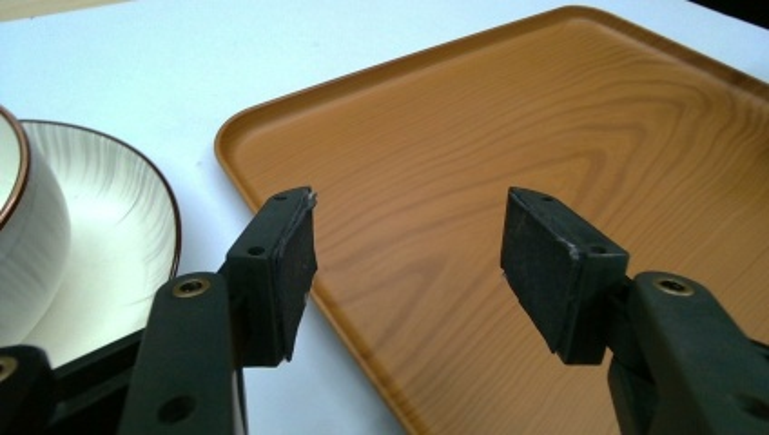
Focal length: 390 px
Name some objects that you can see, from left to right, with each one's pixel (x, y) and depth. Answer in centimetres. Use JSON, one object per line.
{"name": "white bowl", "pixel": [126, 229], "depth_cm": 17.2}
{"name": "brown wooden tray", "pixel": [412, 162], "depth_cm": 22.2}

